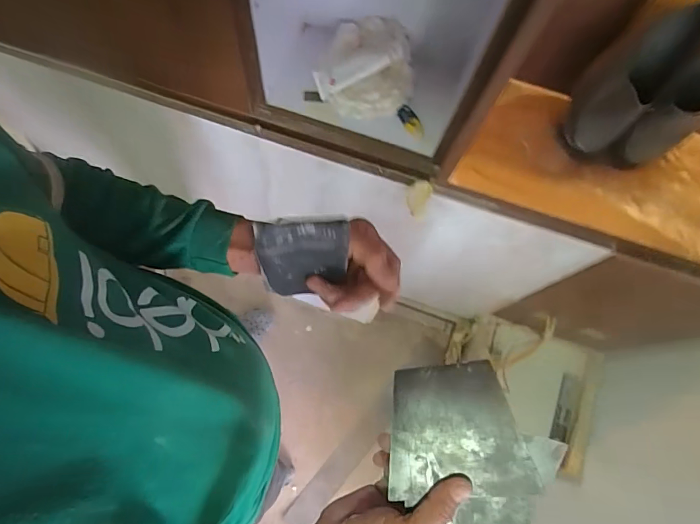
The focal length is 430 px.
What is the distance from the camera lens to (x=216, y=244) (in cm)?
38.0

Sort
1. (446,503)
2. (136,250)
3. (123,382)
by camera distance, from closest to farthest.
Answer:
(123,382) → (446,503) → (136,250)

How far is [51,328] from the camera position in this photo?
0.20 m

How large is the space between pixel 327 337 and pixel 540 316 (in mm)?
651

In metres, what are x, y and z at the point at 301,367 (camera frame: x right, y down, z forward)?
(-0.172, 0.364, 1.410)

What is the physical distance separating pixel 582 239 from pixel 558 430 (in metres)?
0.76

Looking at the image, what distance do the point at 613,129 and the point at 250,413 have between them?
0.74m

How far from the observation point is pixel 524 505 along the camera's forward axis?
11.85 inches

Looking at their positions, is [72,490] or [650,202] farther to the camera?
[650,202]

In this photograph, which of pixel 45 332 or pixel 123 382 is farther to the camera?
pixel 123 382

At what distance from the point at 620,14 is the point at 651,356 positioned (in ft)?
2.66

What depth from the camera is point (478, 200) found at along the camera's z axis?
825 mm

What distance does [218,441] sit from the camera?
0.34 metres

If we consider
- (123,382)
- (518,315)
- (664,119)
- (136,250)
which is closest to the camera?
(123,382)

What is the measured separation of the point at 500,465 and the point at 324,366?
1.14 m

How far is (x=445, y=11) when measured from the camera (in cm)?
78.9

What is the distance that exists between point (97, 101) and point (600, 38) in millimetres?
945

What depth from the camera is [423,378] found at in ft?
1.13

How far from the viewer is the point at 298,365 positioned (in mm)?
1412

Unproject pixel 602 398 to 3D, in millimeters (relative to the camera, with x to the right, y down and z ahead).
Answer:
(701, 391, 1235)

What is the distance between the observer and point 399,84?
0.82 metres

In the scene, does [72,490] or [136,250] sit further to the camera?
[136,250]

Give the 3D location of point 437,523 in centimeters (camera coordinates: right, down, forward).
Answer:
(6.0, 18.4, 29.0)
